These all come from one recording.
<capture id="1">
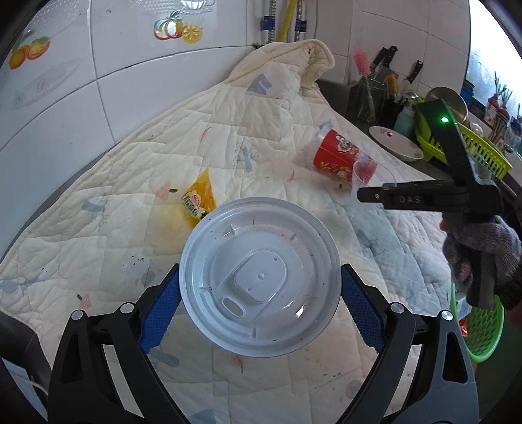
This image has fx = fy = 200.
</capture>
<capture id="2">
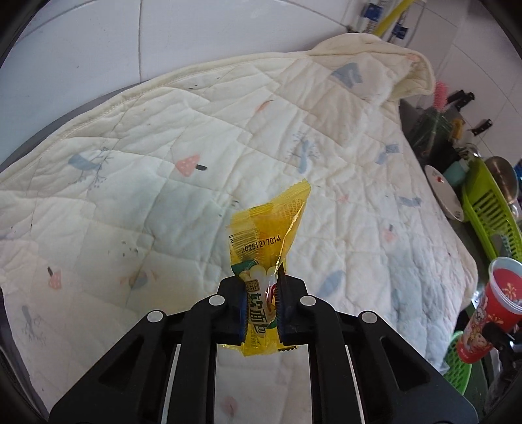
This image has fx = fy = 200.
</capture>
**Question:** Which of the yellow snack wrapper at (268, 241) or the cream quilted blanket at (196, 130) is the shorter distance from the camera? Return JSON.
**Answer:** {"estimate": "yellow snack wrapper"}

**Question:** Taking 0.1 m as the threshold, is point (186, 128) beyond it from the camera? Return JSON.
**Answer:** {"estimate": true}

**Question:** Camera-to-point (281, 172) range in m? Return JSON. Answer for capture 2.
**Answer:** {"estimate_m": 0.255}

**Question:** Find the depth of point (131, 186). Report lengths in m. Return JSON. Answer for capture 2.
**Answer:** {"estimate_m": 0.173}

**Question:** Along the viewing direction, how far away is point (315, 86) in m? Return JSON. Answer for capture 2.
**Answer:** {"estimate_m": 0.237}

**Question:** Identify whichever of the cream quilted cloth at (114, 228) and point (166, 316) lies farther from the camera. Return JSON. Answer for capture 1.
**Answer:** {"estimate": "cream quilted cloth at (114, 228)"}

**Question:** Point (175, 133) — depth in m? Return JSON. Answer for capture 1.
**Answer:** {"estimate_m": 0.276}

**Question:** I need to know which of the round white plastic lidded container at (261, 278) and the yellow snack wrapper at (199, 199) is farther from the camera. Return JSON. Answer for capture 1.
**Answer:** {"estimate": "yellow snack wrapper"}

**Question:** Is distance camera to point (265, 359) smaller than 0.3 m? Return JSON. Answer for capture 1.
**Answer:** {"estimate": true}

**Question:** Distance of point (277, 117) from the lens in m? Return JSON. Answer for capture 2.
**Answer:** {"estimate_m": 0.240}

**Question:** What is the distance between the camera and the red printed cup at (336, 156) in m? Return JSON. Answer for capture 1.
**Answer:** {"estimate_m": 0.314}

